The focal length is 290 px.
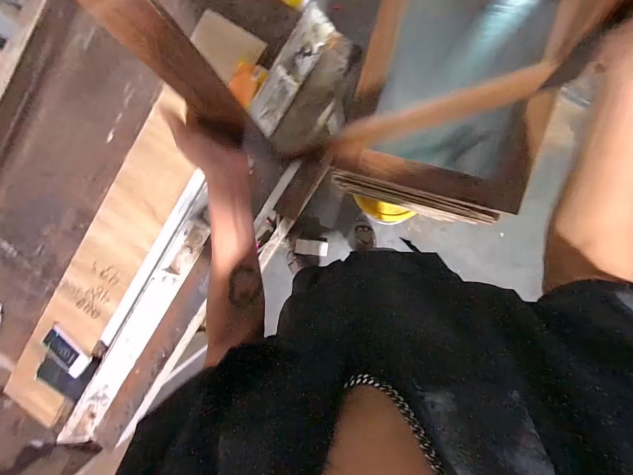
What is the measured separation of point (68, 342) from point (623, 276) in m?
1.107

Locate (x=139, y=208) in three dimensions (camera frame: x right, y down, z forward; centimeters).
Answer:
(-45.9, -7.6, 74.4)

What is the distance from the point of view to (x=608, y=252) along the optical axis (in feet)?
1.017

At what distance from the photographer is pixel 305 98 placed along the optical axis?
698 mm

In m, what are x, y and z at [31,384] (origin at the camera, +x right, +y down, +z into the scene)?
(-0.781, 0.402, 0.786)

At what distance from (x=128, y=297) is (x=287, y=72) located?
703mm

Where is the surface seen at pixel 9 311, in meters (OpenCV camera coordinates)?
(-0.863, 0.207, 0.805)

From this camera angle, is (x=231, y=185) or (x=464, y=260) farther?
(x=464, y=260)

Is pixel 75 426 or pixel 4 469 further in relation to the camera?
pixel 4 469

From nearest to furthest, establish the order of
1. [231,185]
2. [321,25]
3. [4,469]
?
[231,185], [321,25], [4,469]

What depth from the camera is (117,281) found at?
2.504 feet

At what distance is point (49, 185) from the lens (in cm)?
80.0

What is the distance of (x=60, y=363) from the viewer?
784mm

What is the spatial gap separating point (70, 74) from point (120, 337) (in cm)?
68.8

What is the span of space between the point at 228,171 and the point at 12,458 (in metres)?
2.353

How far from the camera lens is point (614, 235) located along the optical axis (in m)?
0.307

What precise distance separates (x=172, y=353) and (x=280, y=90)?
0.736 meters

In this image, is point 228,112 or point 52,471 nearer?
point 228,112

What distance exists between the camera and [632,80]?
272 millimetres

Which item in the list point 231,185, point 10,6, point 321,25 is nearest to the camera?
point 231,185

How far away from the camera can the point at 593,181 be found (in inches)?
12.06

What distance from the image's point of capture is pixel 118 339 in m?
0.736

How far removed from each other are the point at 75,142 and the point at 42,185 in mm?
158
